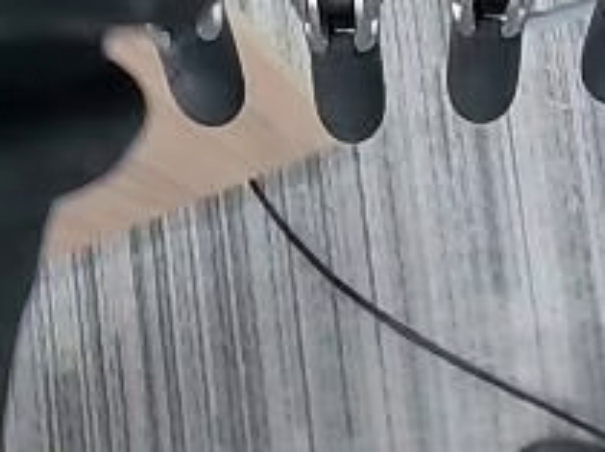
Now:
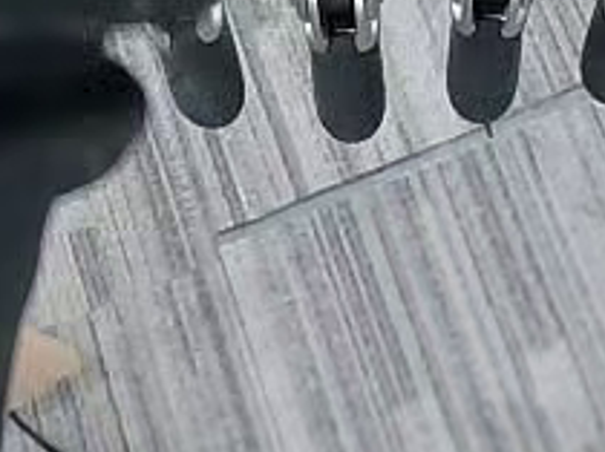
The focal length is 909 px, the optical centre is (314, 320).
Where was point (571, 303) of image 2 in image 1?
out of view
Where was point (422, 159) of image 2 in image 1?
out of view
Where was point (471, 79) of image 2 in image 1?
on the gripper
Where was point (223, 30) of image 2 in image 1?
on the gripper
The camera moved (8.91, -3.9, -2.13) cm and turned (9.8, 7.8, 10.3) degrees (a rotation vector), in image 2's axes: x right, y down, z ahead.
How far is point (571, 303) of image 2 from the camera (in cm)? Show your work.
Match in image 1: out of view, so can't triangulate
Depth by eye ≈ 67.3 cm
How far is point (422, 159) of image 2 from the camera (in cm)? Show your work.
Match in image 1: out of view, so can't triangulate
Depth by eye ≈ 72.2 cm
